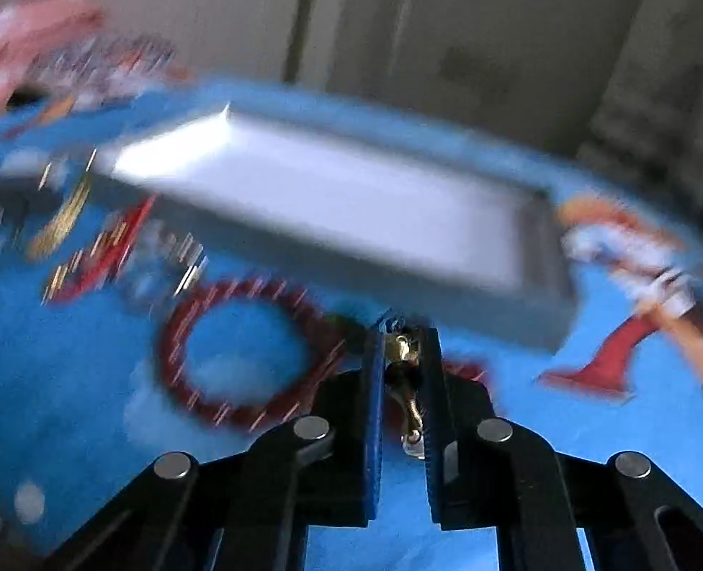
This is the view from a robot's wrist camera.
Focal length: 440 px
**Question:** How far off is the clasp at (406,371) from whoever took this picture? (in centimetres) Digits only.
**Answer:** 12

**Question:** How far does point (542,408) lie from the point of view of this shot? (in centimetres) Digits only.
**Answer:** 17

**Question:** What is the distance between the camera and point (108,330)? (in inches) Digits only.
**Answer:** 7

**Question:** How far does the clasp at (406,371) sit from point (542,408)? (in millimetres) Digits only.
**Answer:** 92

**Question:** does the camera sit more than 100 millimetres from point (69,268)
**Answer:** Yes.

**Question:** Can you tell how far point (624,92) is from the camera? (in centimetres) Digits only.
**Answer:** 61

